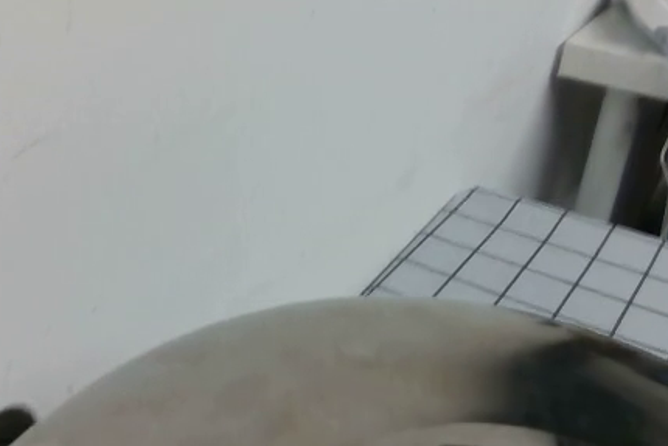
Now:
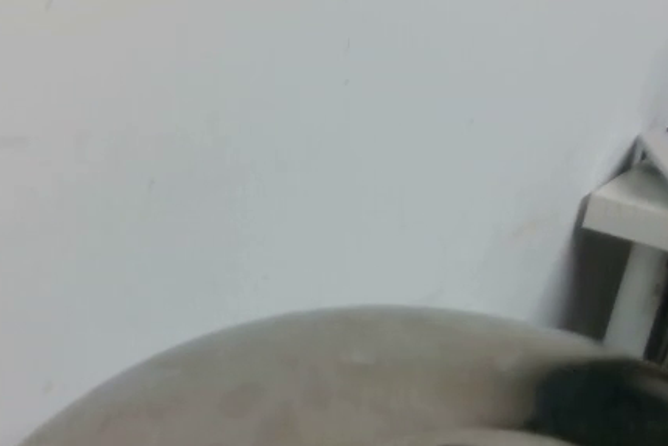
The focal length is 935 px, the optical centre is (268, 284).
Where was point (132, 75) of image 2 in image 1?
[135, 61]
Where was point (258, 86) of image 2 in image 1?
[238, 39]
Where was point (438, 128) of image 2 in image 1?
[404, 26]
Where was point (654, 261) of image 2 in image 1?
[626, 101]
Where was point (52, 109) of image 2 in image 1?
[77, 105]
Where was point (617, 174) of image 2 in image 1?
[595, 15]
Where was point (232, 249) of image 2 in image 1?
[227, 174]
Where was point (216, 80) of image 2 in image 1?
[202, 45]
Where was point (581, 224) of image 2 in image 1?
[557, 72]
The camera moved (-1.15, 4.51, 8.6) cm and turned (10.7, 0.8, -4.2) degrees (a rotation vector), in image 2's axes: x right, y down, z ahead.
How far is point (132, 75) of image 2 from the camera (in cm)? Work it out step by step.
Same point in image 1: (135, 61)
Lens distortion: small
With the camera's turn undone = (135, 61) rotated by (-10.7, -0.8, 4.2) degrees = (135, 230)
Shift in y = 230 − 75 = 155 px
Pixels from centre = 230 − 284 = -54 px
Depth = (focal length × move down − pixels from centre × move ahead) / shift = (935 × 4.51 − (-54) × 8.6) / 155 = (4216.85 − (-464.4)) / 155 = 4681.25 / 155 = 30.2 cm
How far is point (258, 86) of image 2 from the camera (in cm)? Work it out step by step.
Same point in image 1: (238, 39)
Lens distortion: small
With the camera's turn undone = (238, 39) rotated by (-10.7, -0.8, 4.2) degrees = (237, 217)
Shift in y = 217 − 86 = 131 px
Pixels from centre = 217 − 284 = -67 px
Depth = (focal length × move down − pixels from centre × move ahead) / shift = (935 × 4.51 − (-67) × 8.6) / 131 = (4216.85 − (-576.2)) / 131 = 4793.05 / 131 = 36.6 cm
